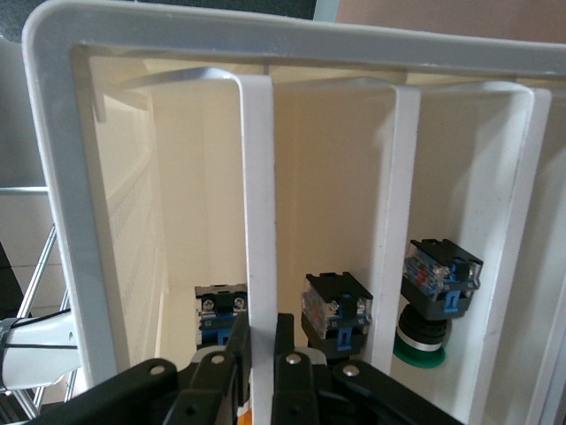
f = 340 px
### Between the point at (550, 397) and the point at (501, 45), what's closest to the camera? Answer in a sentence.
The nearer one is the point at (501, 45).

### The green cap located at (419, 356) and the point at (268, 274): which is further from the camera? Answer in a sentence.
It's the green cap located at (419, 356).

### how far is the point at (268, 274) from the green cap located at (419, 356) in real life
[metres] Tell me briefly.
0.14 m

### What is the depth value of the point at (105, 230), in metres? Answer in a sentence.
Its depth is about 0.12 m.

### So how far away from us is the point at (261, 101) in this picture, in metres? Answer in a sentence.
It's about 0.12 m away.

